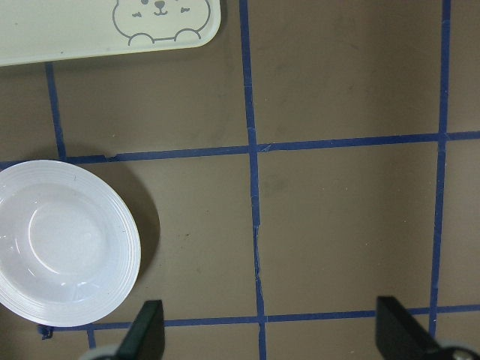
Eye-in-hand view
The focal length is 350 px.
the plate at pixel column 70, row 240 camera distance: 47.0 centimeters
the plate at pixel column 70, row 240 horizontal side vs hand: left
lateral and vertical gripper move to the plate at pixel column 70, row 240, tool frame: 24.3 centimeters left; 5.8 centimeters down
